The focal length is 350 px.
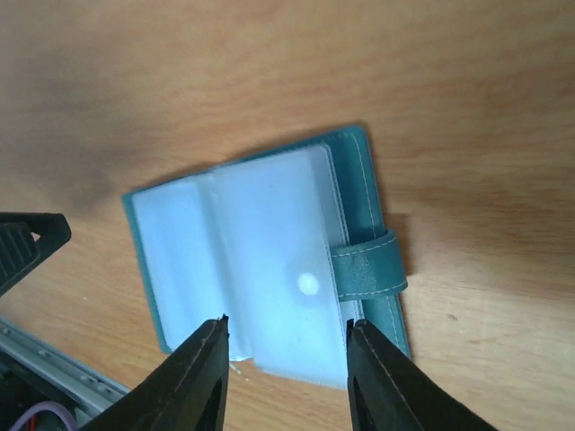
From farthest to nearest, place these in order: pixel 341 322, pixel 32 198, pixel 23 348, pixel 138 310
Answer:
1. pixel 23 348
2. pixel 32 198
3. pixel 138 310
4. pixel 341 322

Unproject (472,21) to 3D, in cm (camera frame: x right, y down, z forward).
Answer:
(5.8, -5.9, 10.8)

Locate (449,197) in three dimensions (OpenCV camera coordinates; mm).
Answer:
(57, -5, 121)

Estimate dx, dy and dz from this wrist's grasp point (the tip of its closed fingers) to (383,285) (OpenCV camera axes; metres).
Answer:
(0.034, -0.008, 0.029)

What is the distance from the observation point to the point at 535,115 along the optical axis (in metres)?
0.10

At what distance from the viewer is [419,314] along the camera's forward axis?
0.14m

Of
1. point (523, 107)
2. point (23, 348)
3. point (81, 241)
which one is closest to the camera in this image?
point (523, 107)

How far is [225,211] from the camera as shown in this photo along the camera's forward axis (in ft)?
0.52

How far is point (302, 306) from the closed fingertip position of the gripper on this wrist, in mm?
44

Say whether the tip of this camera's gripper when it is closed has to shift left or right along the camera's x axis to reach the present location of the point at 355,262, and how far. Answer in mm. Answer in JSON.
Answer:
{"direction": "right", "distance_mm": 24}

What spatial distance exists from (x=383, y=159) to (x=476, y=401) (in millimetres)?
96

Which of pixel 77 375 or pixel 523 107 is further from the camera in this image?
pixel 77 375

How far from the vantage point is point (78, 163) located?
0.806 feet

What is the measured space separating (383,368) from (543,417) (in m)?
0.09

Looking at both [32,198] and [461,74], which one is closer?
[461,74]

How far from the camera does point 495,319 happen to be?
12.1cm

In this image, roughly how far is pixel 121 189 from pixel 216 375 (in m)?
0.17

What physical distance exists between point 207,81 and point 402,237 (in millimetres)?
115

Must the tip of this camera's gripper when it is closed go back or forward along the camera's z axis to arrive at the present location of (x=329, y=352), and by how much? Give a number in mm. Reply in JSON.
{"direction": "forward", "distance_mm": 42}

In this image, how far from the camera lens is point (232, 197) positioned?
15.4 centimetres

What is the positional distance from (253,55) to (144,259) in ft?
0.43

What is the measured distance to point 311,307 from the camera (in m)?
0.14

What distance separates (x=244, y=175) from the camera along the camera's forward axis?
14.7 cm

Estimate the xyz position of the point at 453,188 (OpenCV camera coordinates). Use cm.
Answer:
(5.7, -0.8, 12.0)

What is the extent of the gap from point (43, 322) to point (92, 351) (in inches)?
3.31

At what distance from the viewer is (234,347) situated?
6.72 inches

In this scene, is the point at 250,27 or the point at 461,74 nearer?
the point at 461,74
